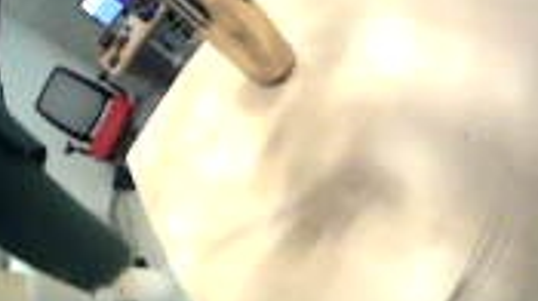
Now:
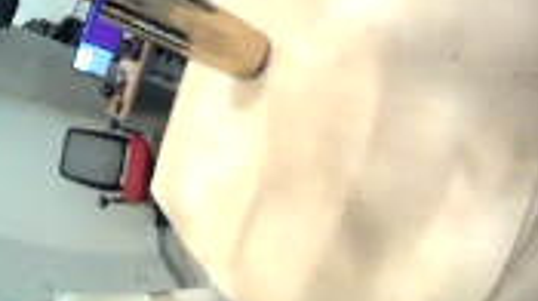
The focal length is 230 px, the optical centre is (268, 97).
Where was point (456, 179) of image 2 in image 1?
[424, 236]
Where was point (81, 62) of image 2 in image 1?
[89, 4]
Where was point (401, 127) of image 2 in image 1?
[390, 177]
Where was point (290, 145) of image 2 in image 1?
[283, 160]
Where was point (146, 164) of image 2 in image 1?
[121, 124]
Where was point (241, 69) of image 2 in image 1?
[258, 72]
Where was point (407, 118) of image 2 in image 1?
[398, 170]
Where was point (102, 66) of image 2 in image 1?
[109, 14]
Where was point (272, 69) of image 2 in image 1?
[289, 83]
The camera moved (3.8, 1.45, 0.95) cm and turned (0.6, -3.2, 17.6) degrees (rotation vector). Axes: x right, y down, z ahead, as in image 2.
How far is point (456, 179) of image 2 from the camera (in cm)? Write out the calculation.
Same point in image 1: (424, 236)
Lens distortion: too large to triangulate
Estimated depth ≈ 17.2 cm
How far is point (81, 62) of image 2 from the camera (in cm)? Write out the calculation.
Same point in image 1: (89, 4)
Lens distortion: too large to triangulate
Estimated depth ≈ 159.1 cm
